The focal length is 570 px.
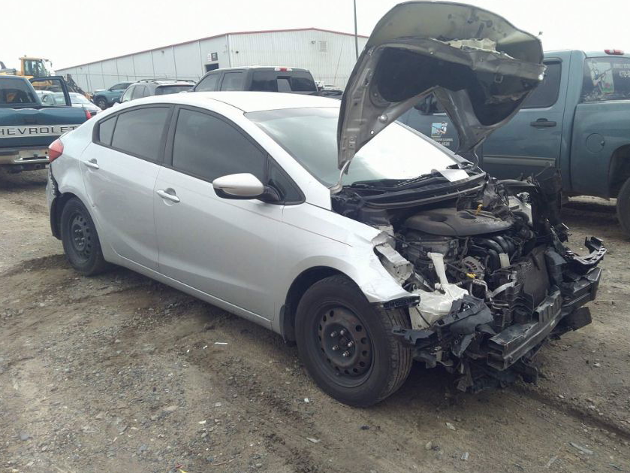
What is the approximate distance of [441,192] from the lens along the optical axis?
3687 millimetres

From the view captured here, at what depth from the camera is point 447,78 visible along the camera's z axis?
388 cm

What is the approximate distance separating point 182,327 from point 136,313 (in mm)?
528

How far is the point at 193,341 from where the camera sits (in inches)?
168

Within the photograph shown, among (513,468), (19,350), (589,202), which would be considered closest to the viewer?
(513,468)

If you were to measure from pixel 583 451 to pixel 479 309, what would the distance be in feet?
2.98

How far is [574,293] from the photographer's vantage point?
361cm

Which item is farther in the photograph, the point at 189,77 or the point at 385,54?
the point at 189,77

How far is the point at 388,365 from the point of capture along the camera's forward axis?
121 inches

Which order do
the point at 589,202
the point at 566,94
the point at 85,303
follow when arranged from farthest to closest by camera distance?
the point at 589,202
the point at 566,94
the point at 85,303

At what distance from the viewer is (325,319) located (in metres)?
3.39

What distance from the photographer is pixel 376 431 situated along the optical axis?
315 centimetres

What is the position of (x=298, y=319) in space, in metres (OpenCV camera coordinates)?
(-0.10, 0.51, 3.50)

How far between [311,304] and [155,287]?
2375mm

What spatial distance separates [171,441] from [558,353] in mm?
2579

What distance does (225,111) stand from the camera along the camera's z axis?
410 cm

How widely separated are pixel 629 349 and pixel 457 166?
1.77 metres

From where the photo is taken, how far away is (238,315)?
4.05 metres

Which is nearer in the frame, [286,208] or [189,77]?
[286,208]

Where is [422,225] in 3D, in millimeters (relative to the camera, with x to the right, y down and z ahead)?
(657, -69, 3468)

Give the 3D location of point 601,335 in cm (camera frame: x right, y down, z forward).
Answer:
(210, 72, 415)

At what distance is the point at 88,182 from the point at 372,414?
329cm

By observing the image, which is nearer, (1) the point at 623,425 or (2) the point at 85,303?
(1) the point at 623,425
